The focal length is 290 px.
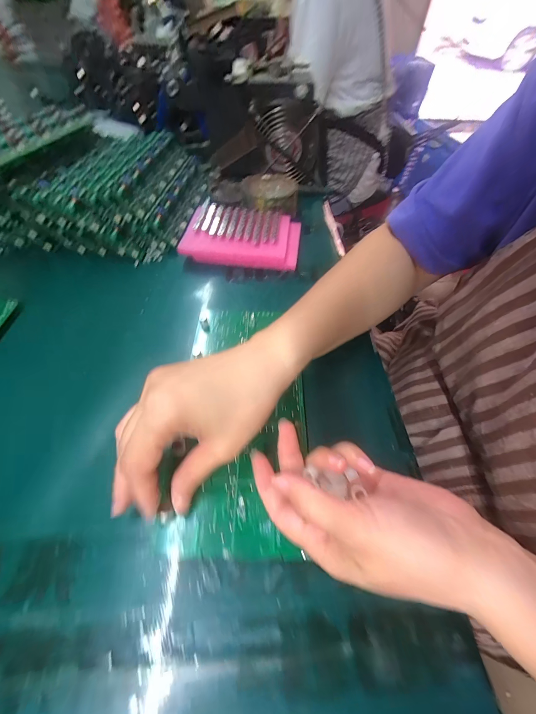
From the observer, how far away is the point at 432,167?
175.9 cm

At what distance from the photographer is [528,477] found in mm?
175

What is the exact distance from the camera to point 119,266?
38.4 centimetres

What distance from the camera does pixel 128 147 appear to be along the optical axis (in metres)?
0.45

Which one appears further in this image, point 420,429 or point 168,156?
point 168,156

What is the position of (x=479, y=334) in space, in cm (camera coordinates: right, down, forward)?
(16.7, -1.8, 22.5)

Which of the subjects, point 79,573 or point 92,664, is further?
point 79,573

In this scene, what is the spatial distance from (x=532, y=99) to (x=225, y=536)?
1.121ft

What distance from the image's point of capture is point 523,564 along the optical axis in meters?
0.14

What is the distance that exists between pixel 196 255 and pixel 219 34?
1428mm

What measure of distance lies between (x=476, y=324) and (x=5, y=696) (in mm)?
374

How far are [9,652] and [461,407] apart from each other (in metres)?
0.34

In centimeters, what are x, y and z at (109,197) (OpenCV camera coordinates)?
(-19.9, -20.0, 35.8)

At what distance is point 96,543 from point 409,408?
0.30 meters

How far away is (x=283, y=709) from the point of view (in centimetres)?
15.1

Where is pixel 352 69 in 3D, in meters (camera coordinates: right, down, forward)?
(0.229, -0.777, 0.771)

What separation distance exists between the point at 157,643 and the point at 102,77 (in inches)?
40.40

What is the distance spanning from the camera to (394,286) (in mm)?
271

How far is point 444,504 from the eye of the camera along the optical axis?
0.522 feet

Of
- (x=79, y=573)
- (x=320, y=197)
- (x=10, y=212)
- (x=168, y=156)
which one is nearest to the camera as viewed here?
(x=79, y=573)

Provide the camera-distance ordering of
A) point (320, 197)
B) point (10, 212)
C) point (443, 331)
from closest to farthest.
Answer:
point (443, 331), point (10, 212), point (320, 197)

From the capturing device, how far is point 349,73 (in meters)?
0.77

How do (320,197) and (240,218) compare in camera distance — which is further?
(320,197)
